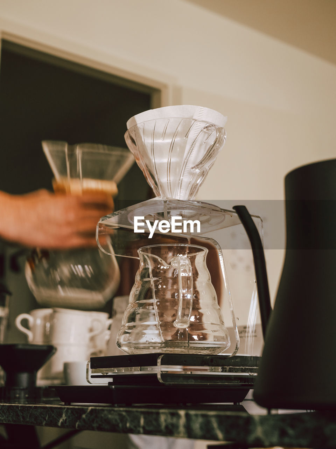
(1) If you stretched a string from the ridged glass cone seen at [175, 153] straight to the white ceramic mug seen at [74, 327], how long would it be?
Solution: 47.3 cm.
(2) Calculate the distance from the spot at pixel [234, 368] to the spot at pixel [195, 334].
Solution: 4.6 cm.
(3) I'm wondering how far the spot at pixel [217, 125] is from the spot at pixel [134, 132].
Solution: 8.1 cm.
